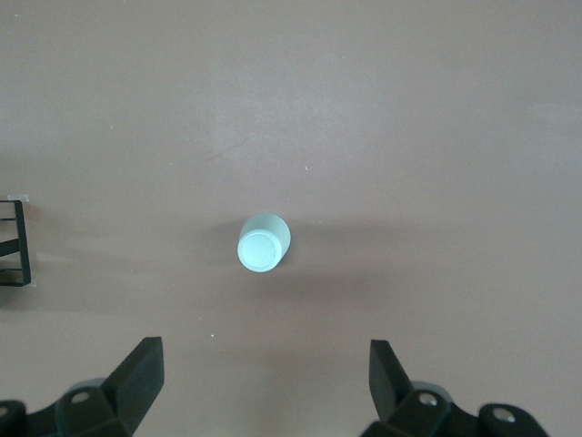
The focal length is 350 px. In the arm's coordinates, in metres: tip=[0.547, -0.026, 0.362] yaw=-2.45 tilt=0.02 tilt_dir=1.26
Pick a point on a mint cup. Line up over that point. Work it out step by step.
Mint cup: pixel (263, 243)
Spot straight below the gripper: (288, 230)
Error right in the image: about -0.030 m
Error up in the image: about -0.006 m
Image right, in the arm's axes = (cos(yaw), sin(yaw)) = (cos(-2.45), sin(-2.45)) = (-0.770, -0.638)
Image up, in the arm's axes = (-sin(yaw), cos(yaw)) = (0.638, -0.770)
Move = error right * image right + error up * image up = -0.030 * (-0.770, -0.638) + (-0.006) * (0.638, -0.770) = (0.019, 0.024) m
Goal = tip + move = (0.547, -0.026) + (0.019, 0.024) = (0.566, -0.002) m
Length of the move = sqrt(0.019^2 + 0.024^2) = 0.031 m
Lined up before moving (within 0.02 m)? 0.031 >= 0.02, so no
